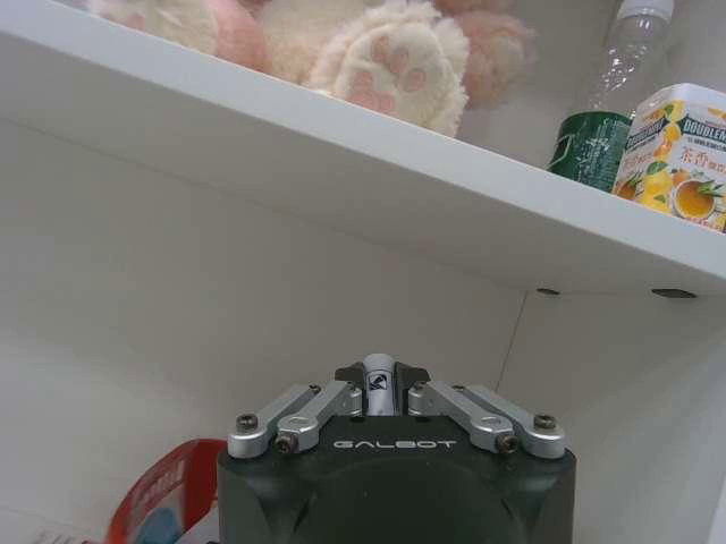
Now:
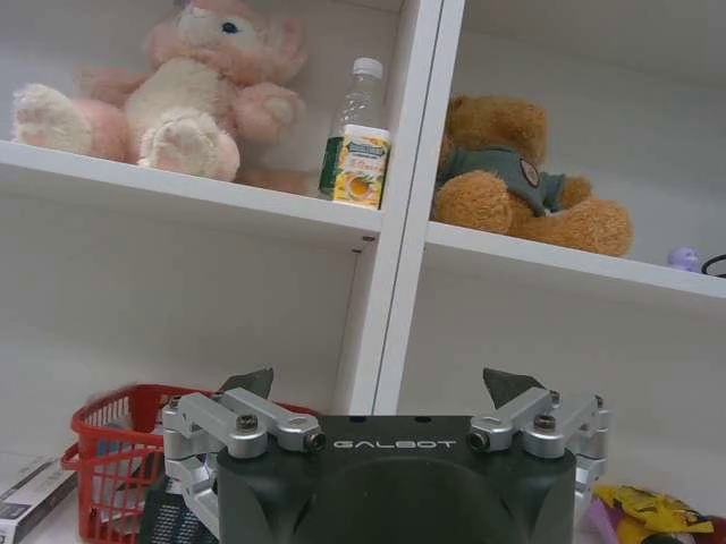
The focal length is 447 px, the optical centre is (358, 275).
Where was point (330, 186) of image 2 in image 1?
hidden
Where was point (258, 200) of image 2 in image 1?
[554, 198]
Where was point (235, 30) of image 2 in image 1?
out of view
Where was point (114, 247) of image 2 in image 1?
[188, 233]
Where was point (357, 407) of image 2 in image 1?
out of view
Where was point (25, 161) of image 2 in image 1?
[106, 54]
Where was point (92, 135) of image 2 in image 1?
[217, 42]
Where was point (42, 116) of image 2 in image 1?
out of view
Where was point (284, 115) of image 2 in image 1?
[508, 65]
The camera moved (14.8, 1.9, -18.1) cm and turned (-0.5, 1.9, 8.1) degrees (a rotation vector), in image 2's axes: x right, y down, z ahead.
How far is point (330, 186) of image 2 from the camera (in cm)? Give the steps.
Match in image 1: hidden, so can't triangulate
Depth ≈ 45.9 cm
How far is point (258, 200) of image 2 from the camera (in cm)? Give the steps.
Match in image 1: (554, 198)
Lens distortion: small
With the camera's turn undone = (554, 198) rotated by (0.5, -1.9, -8.1) degrees = (524, 170)
Disparity in x = 524 − 258 = 266 px
Pixels from centre = 524 − 358 = 166 px
Depth = (focal length × move right − pixels from centre × move ahead) ÷ disparity = (447 × 14.8 − 166 × (-18.1)) ÷ 266 = (6615.6 − (-3004.6)) ÷ 266 = 9620.2 ÷ 266 = 36.2 cm
